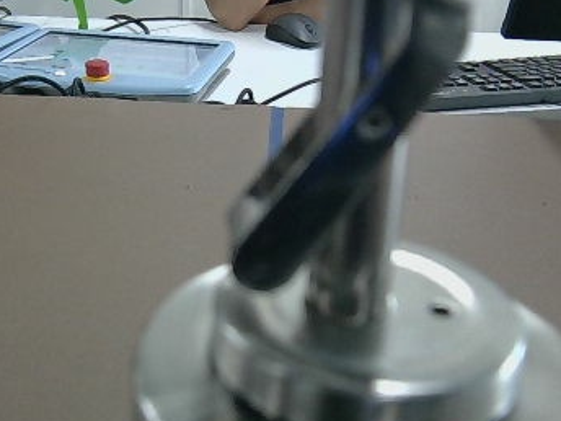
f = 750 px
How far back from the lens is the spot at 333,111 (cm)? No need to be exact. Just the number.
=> 15
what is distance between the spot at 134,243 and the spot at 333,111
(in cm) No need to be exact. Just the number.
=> 30
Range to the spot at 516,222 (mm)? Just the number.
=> 483
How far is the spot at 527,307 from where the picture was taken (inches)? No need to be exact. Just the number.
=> 16
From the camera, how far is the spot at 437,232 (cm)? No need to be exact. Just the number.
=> 47
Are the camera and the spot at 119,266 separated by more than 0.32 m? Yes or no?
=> Yes
